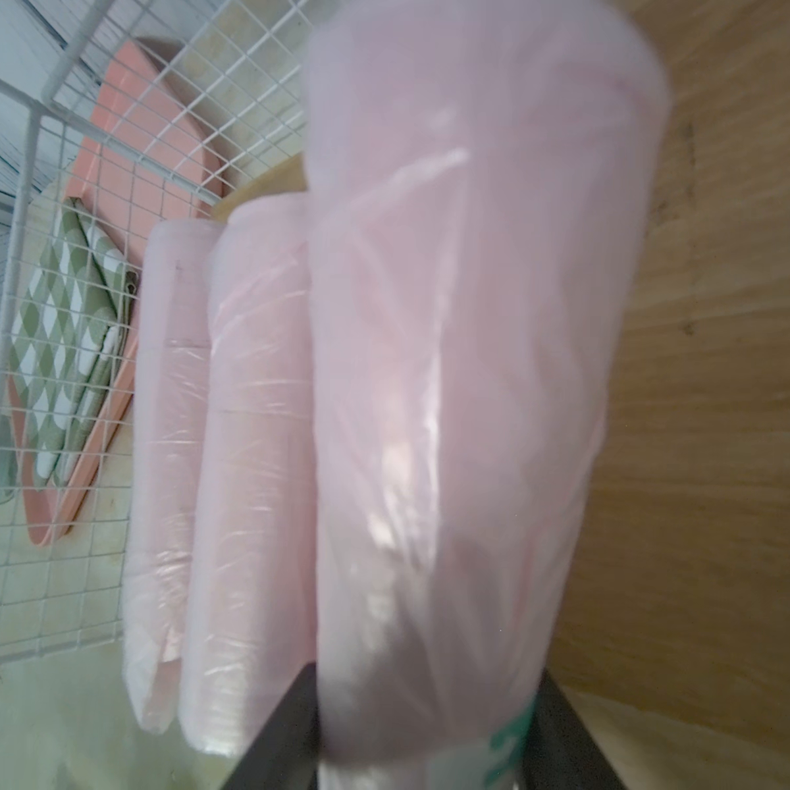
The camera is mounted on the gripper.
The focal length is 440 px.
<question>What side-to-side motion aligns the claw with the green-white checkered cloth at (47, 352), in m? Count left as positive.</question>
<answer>+0.302</answer>
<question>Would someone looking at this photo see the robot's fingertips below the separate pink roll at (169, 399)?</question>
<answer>yes</answer>
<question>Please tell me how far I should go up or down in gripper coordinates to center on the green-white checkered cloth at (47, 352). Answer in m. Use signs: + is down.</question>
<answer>+0.024</answer>
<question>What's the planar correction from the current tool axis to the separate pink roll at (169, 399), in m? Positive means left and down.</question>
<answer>+0.083, -0.030</answer>
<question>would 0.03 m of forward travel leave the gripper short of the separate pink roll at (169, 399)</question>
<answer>yes</answer>
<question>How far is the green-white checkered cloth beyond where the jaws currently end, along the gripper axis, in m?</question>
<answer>0.268</answer>
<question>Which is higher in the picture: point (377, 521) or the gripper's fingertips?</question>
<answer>point (377, 521)</answer>
